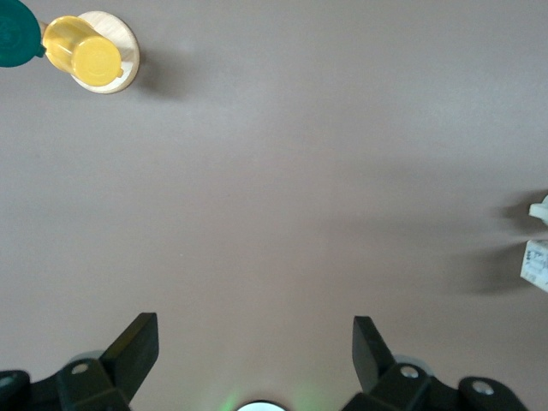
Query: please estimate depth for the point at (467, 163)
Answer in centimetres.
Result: 57.6 cm
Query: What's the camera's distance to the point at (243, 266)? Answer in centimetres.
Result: 65.0 cm
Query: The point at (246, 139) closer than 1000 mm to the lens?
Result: yes
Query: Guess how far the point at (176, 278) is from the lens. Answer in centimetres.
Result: 66.5 cm
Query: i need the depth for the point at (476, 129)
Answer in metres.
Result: 0.563 m
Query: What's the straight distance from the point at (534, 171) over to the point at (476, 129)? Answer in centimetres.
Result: 12.9 cm
